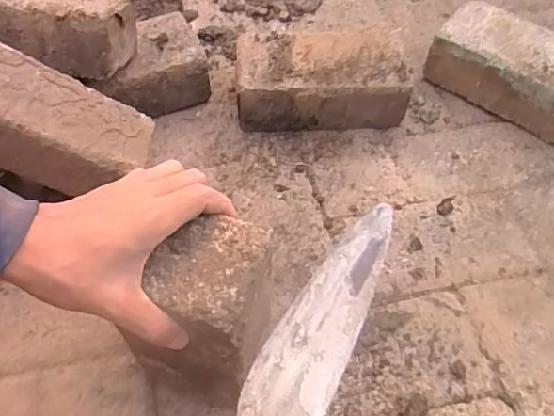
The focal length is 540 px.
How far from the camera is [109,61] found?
569 millimetres

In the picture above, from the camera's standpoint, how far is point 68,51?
0.560 meters

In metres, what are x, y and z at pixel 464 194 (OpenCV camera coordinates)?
(0.221, -0.017, 0.662)

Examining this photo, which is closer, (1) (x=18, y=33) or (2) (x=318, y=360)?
(2) (x=318, y=360)

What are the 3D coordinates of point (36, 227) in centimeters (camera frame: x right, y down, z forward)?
(-13.8, 1.1, 30.0)

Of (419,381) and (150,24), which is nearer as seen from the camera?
(419,381)

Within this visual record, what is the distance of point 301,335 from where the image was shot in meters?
0.283

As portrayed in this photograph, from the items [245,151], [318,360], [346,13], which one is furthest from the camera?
[346,13]

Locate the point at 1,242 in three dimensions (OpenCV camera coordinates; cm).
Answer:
(-15.0, 1.9, 28.3)

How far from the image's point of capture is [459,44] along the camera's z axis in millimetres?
702

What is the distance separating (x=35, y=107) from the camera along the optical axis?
0.489 metres

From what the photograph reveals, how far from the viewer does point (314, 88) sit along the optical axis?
0.644m

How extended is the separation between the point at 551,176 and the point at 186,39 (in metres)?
0.482

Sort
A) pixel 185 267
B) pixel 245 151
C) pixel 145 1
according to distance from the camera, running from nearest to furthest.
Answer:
pixel 185 267 < pixel 245 151 < pixel 145 1

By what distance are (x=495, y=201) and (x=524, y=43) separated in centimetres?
21.2

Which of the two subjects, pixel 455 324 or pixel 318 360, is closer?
pixel 318 360

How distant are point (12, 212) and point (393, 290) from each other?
0.405 metres

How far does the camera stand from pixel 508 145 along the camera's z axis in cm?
70.9

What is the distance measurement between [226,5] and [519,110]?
473 millimetres

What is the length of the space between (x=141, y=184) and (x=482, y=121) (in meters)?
0.542

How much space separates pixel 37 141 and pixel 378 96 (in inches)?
15.67

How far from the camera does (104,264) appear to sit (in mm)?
307

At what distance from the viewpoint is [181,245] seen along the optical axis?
0.349 meters
